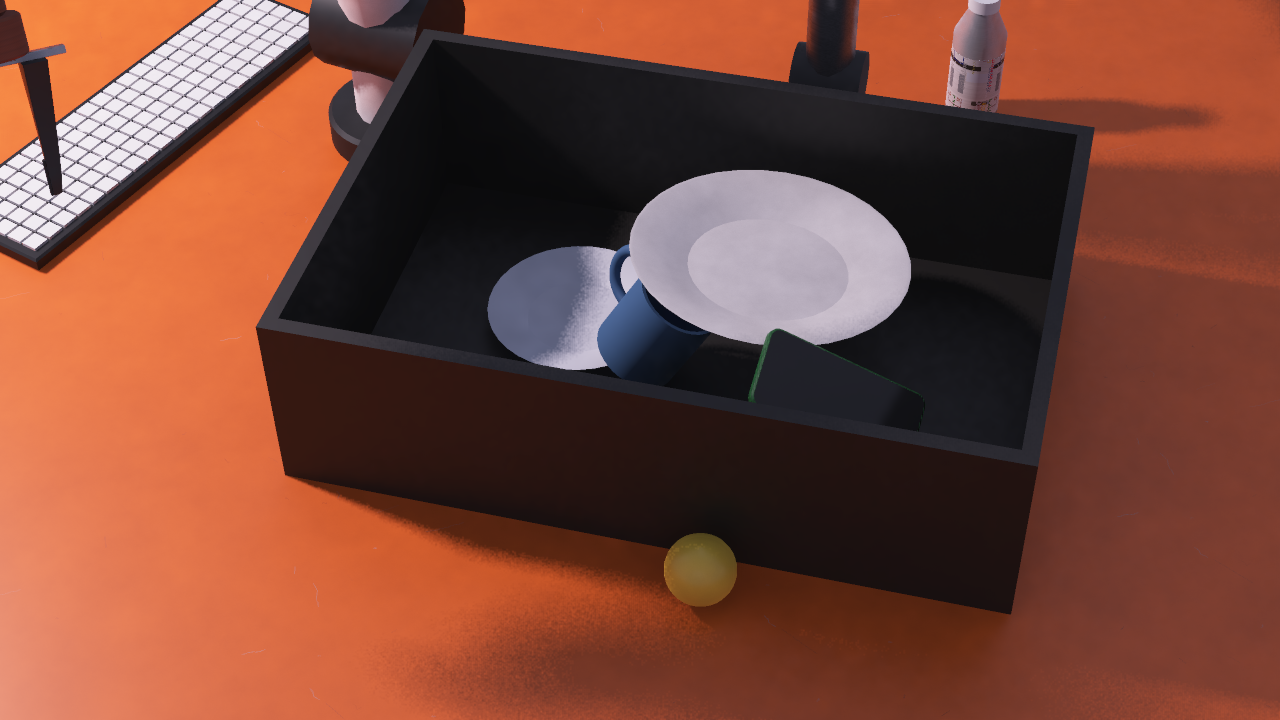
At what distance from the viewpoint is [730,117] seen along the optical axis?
182.7cm

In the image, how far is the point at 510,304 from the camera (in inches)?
72.12

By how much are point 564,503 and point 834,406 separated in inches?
8.95

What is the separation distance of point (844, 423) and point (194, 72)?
2.913 ft

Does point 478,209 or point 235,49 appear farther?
point 235,49

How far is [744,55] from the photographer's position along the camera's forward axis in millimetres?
2113

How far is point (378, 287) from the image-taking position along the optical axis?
182.1cm

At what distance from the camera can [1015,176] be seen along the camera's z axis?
1.792 m

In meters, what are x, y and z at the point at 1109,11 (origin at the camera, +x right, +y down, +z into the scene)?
(0.491, -0.364, 2.159)

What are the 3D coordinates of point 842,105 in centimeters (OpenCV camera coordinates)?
(17.5, -22.0, 178.7)

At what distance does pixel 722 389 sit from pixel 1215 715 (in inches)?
19.32

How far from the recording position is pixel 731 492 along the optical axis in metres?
1.582

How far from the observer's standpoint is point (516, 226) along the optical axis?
192.4cm

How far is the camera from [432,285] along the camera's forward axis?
186.7cm

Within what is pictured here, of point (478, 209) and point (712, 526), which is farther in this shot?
point (478, 209)

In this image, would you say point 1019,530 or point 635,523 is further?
point 635,523

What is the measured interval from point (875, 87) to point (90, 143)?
0.774 meters
